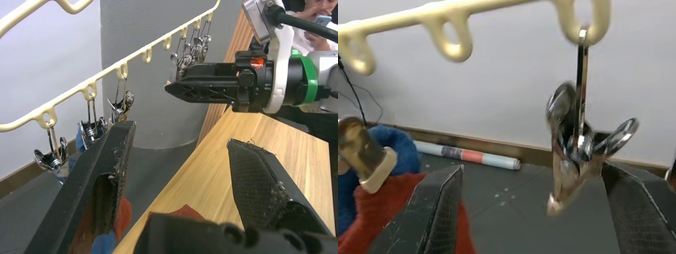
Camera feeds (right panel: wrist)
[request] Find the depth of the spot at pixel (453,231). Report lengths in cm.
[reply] 8.6
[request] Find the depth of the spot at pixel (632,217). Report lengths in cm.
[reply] 8.1
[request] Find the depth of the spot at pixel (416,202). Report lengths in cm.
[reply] 7.4
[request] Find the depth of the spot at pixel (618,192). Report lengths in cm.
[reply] 9.2
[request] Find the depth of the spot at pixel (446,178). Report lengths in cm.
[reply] 8.5
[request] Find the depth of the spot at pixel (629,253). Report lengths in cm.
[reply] 8.3
